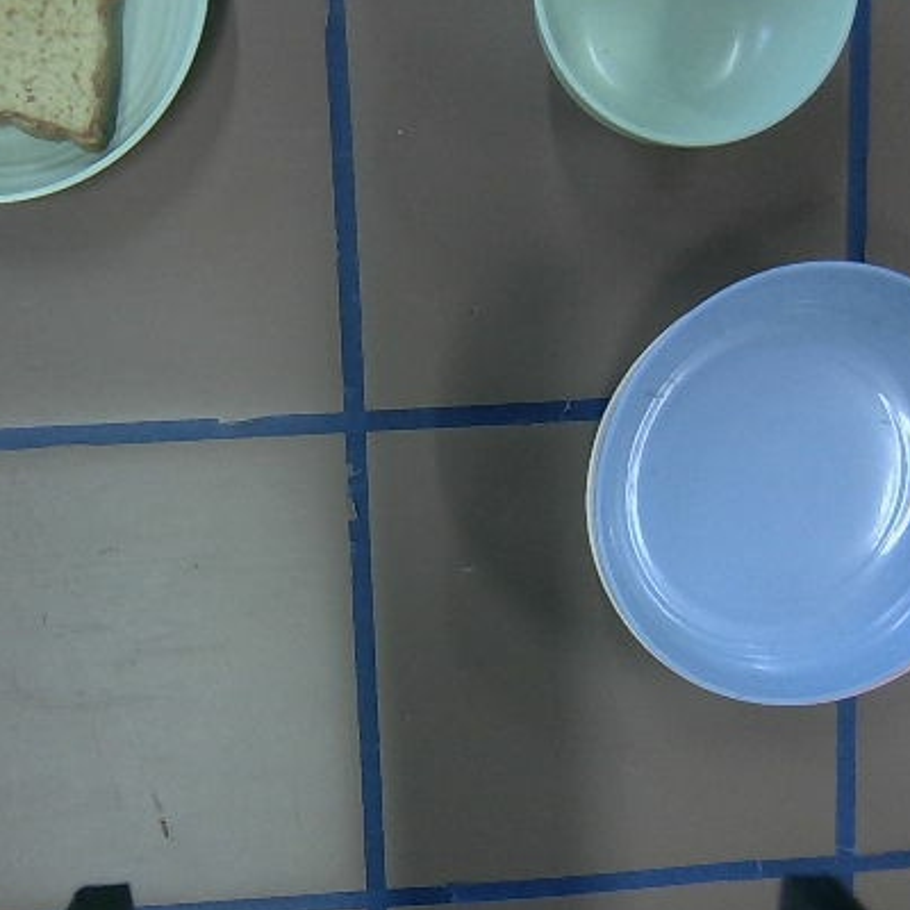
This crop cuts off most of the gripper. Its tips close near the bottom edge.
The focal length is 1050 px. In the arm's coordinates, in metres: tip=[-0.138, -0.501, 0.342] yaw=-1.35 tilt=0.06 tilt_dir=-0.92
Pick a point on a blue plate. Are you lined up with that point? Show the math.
Blue plate: pixel (804, 465)
Where the gripper would land: (357, 580)
Offset right in the picture ≈ 0.217 m
Offset up in the picture ≈ 0.053 m
Picture right, in the arm's axes = (cos(yaw), sin(yaw)) = (cos(-1.35), sin(-1.35)) = (0.219, -0.976)
Picture up, in the arm's axes = (-sin(yaw), cos(yaw)) = (0.976, 0.219)
Move = offset right · picture right + offset up · picture up = 0.217 · (0.219, -0.976) + 0.053 · (0.976, 0.219) = (0.099, -0.200) m
New position = tip + move = (-0.138, -0.501) + (0.099, -0.200) = (-0.039, -0.701) m
Length of the move = √(0.099² + (-0.200)²) = 0.223 m
Lined up (within 0.02 m)? 0.223 ≥ 0.02, so no
